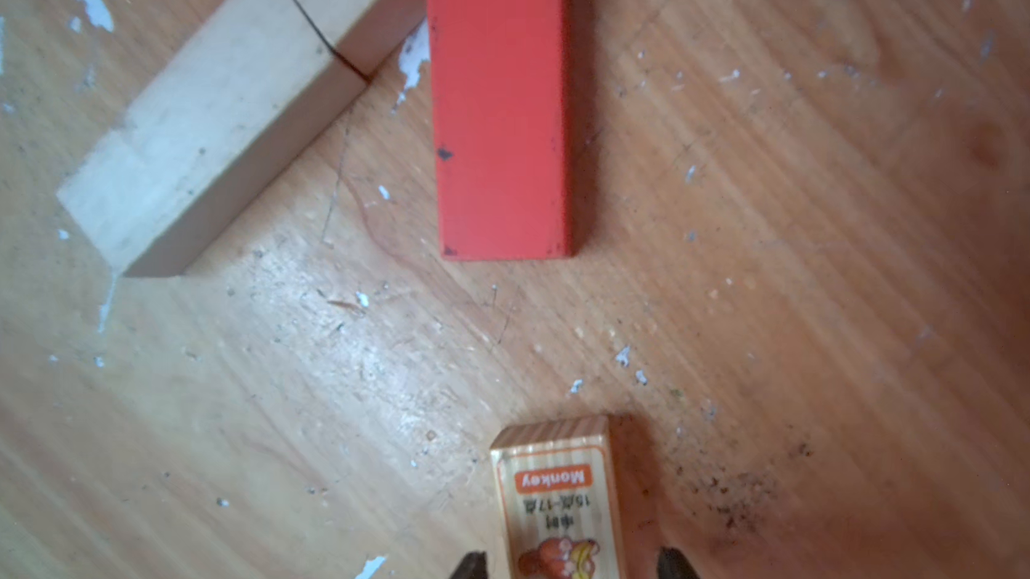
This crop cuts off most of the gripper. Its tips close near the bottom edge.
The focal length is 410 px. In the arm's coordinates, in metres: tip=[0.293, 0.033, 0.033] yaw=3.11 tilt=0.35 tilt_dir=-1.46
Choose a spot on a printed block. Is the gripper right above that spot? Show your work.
Printed block: pixel (567, 541)
Spot straight below the gripper: (578, 559)
Error right in the picture ≈ -0.002 m
Error up in the picture ≈ 0.004 m
Picture right, in the arm's axes = (cos(yaw), sin(yaw)) = (cos(3.11), sin(3.11)) = (-1.000, 0.032)
Picture up, in the arm's axes = (-sin(yaw), cos(yaw)) = (-0.032, -1.000)
Move = error right × picture right + error up × picture up = -0.002 × (-1.000, 0.032) + 0.004 × (-0.032, -1.000) = (0.002, -0.004) m
New position = tip + move = (0.293, 0.033) + (0.002, -0.004) = (0.295, 0.029) m
Length of the move = √(0.002² + (-0.004)²) = 0.004 m
Lined up (within 0.02 m)? 0.004 < 0.02, so yes
